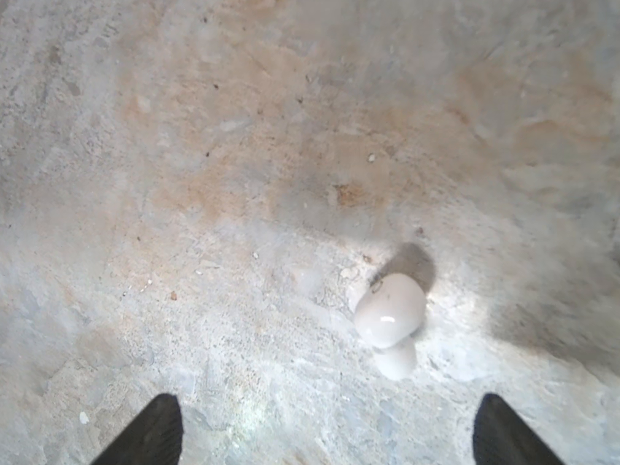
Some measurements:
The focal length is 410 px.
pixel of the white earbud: x=388, y=315
